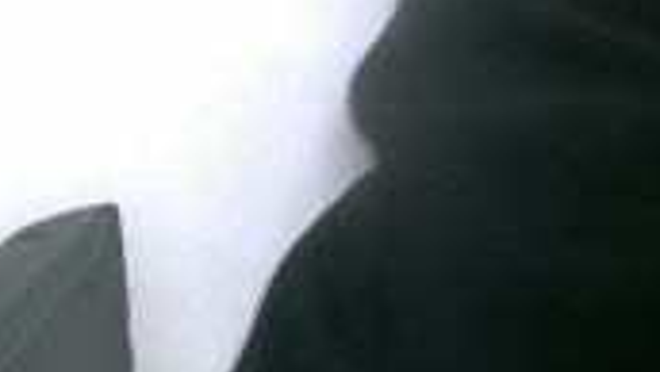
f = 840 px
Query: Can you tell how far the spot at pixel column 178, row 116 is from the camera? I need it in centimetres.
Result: About 16.4 cm
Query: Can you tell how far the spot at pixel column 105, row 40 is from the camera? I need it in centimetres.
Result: About 17.5 cm
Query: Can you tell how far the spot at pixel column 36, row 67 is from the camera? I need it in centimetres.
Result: About 17.3 cm
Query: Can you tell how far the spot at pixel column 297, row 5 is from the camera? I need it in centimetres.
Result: About 17.7 cm
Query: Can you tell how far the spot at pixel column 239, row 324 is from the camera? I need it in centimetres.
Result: About 13.5 cm
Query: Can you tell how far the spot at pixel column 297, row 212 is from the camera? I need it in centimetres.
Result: About 15.0 cm
